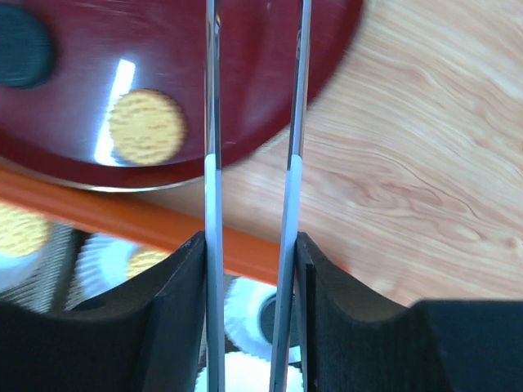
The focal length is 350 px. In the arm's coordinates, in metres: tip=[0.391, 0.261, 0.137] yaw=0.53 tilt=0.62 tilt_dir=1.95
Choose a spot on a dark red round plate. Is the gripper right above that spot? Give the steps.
Dark red round plate: at (128, 41)
Spot straight below the gripper: (242, 182)
Error right in the image ≈ -0.070 m
Error up in the image ≈ 0.094 m
Image right, in the arm's axes = (cos(yaw), sin(yaw)) = (cos(0.53), sin(0.53)) = (0.863, 0.506)
Image up, in the arm's axes = (-sin(yaw), cos(yaw)) = (-0.506, 0.863)
Move = error right · image right + error up · image up = -0.070 · (0.863, 0.506) + 0.094 · (-0.506, 0.863) = (-0.108, 0.046) m
Target = tip + move = (0.391, 0.261) + (-0.108, 0.046) = (0.283, 0.307) m
Distance to move = √((-0.108)² + 0.046²) = 0.117 m
Lined up (within 0.02 m)? 0.117 ≥ 0.02, so no
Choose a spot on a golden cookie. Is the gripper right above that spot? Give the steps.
Golden cookie: at (145, 118)
Spot straight below the gripper: (242, 182)
Error right in the image ≈ -0.061 m
Error up in the image ≈ 0.046 m
Image right, in the arm's axes = (cos(yaw), sin(yaw)) = (cos(0.53), sin(0.53)) = (0.863, 0.506)
Image up, in the arm's axes = (-sin(yaw), cos(yaw)) = (-0.506, 0.863)
Move = error right · image right + error up · image up = -0.061 · (0.863, 0.506) + 0.046 · (-0.506, 0.863) = (-0.076, 0.009) m
Target = tip + move = (0.391, 0.261) + (-0.076, 0.009) = (0.315, 0.270) m
Distance to move = √((-0.076)² + 0.009²) = 0.077 m
Lined up (within 0.02 m)? 0.077 ≥ 0.02, so no
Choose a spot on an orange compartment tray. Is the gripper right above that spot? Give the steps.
Orange compartment tray: at (114, 214)
Spot straight below the gripper: (242, 182)
Error right in the image ≈ -0.079 m
Error up in the image ≈ -0.009 m
Image right, in the arm's axes = (cos(yaw), sin(yaw)) = (cos(0.53), sin(0.53)) = (0.863, 0.506)
Image up, in the arm's axes = (-sin(yaw), cos(yaw)) = (-0.506, 0.863)
Move = error right · image right + error up · image up = -0.079 · (0.863, 0.506) + (-0.009) · (-0.506, 0.863) = (-0.064, -0.048) m
Target = tip + move = (0.391, 0.261) + (-0.064, -0.048) = (0.327, 0.213) m
Distance to move = √((-0.064)² + (-0.048)²) = 0.080 m
Lined up (within 0.02 m)? 0.080 ≥ 0.02, so no
